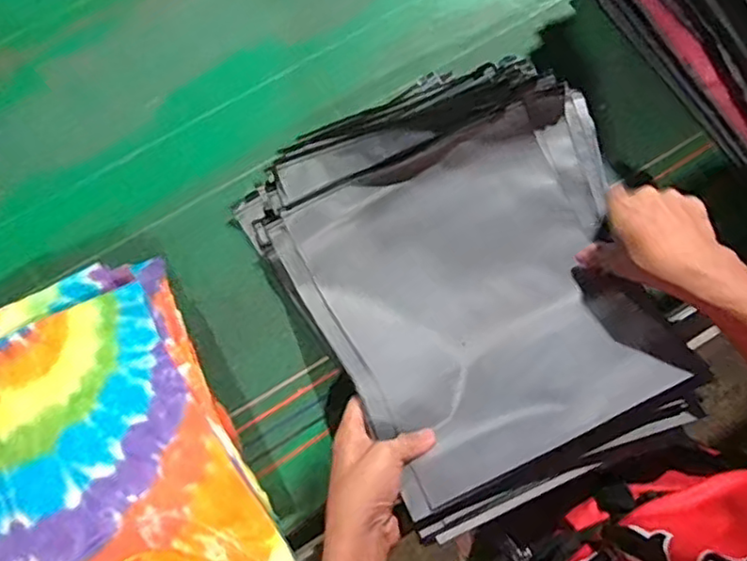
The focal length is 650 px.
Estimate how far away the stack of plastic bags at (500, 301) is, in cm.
58.7
